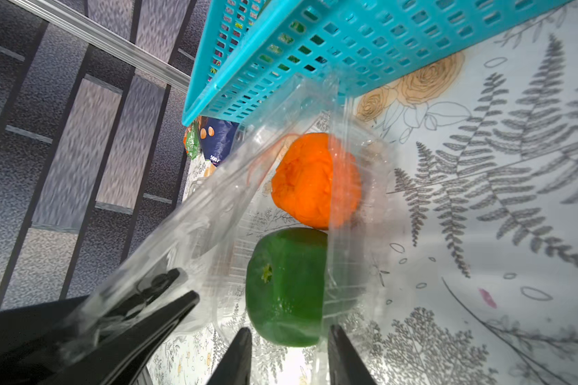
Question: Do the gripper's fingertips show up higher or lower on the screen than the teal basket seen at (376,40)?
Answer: Lower.

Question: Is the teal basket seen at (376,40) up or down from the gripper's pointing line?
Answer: Up.

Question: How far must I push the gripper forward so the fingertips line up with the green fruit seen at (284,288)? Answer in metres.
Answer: 0.028 m.

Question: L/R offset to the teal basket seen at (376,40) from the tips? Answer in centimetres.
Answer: Right by 5.0 cm.

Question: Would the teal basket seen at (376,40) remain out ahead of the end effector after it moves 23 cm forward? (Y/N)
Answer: N.

